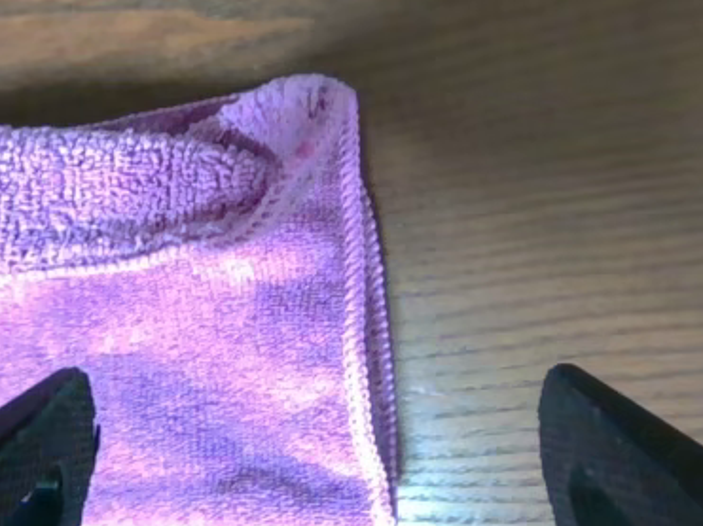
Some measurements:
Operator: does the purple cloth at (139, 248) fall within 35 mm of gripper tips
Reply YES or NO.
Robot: NO.
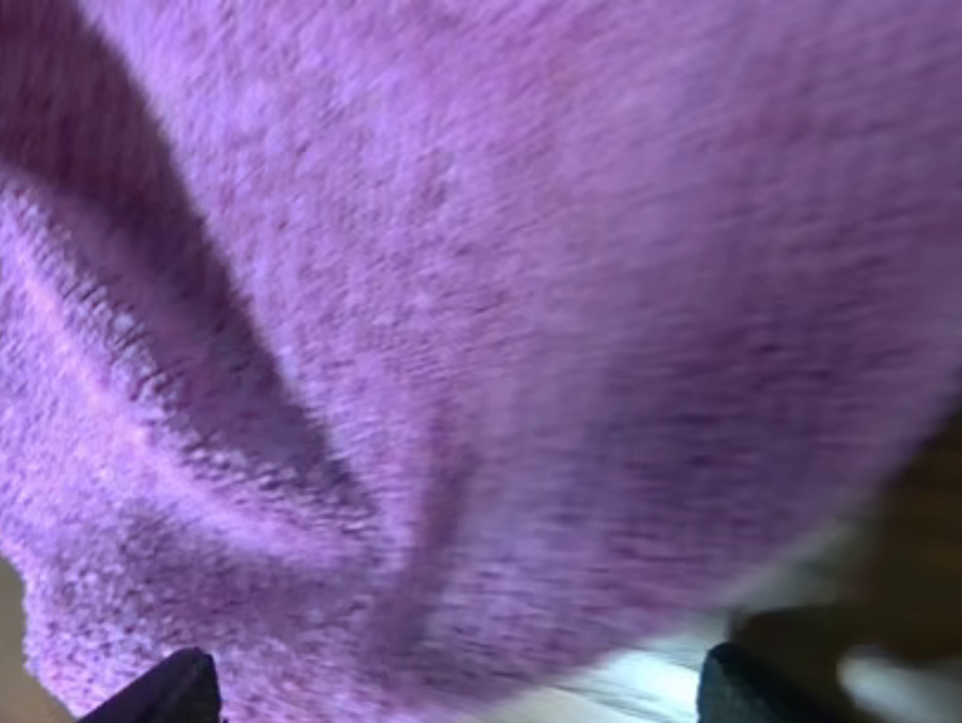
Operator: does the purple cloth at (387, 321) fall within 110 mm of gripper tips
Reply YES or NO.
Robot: YES.
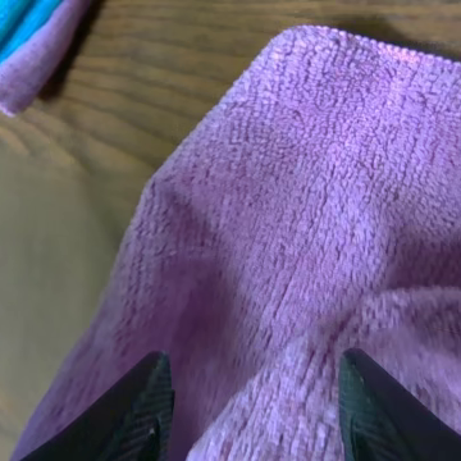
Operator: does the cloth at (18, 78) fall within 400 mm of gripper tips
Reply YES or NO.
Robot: YES.
